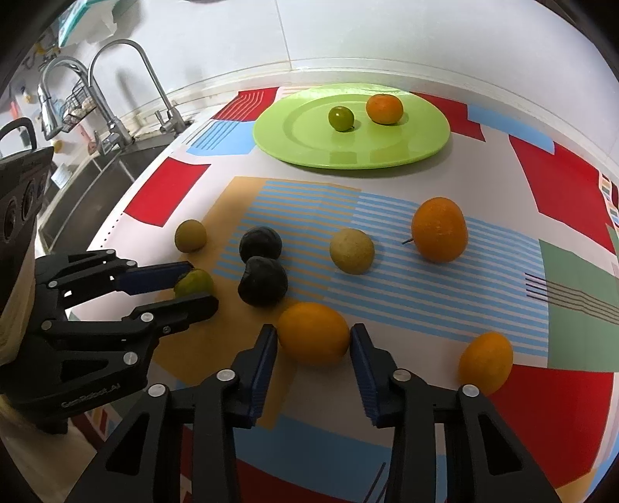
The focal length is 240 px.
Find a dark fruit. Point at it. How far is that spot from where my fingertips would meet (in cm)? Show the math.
Where the fingertips would meet: at (315, 331), depth ≈ 12.9 cm
Dark fruit: at (263, 285), depth ≈ 13.0 cm
Ahead = object depth − fingertip depth = 13.0 − 12.9 = 0.1 cm
Right of the fingertips ≈ -2.9 cm
Down from the fingertips ≈ -2.6 cm
Straight-line distance = √(ahead² + right² + down²) = √(0.1² + (-2.9)² + (-2.6)²) = 3.9 cm
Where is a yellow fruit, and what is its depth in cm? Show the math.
Position in the image: (312, 332)
Edge pixels: (277, 334), (349, 334)
Span in the image = 349 − 277 = 72 px
Real span ≈ 3.5 cm
Depth = focal length × real span ÷ span in the image = 240 × 3.5 ÷ 72 = 11.7 cm
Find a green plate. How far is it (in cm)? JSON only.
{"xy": [293, 130], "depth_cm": 24.0}
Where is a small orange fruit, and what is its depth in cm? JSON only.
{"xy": [385, 109], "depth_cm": 20.7}
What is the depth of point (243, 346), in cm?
13.6
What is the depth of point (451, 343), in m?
0.118
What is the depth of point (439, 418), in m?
0.061
